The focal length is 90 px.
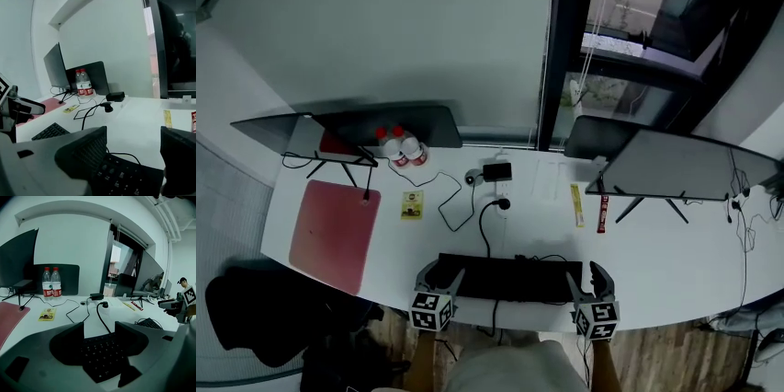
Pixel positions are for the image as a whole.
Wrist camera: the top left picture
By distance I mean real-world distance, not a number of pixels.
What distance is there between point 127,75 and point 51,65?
736 millimetres

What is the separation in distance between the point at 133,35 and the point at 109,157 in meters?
0.708

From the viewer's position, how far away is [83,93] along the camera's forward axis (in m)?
0.709

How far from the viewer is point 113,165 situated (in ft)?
0.582

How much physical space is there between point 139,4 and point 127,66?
19.38 inches

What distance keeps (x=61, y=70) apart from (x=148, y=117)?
0.698 metres

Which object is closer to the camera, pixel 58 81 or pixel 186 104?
pixel 186 104

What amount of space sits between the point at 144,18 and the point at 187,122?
67.7 centimetres

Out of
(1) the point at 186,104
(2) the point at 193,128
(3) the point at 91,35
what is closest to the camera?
(2) the point at 193,128

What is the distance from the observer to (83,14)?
784mm

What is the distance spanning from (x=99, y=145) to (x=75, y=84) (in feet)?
2.739

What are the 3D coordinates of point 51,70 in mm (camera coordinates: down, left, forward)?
(-266, 495, 950)

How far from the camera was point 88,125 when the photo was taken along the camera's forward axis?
0.397 metres

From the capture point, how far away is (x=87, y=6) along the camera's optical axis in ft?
2.349

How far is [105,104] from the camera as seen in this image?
396 mm

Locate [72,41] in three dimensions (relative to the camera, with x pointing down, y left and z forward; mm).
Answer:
(-668, 354, 1041)

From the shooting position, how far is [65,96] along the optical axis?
3.101 ft

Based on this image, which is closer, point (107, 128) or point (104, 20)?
point (107, 128)

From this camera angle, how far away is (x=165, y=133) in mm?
72

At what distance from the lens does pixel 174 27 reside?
133mm

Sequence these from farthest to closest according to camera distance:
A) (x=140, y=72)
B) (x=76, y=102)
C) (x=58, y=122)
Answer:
(x=76, y=102), (x=140, y=72), (x=58, y=122)

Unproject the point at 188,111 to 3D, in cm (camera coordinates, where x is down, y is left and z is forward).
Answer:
(7.0, -32.5, 23.1)
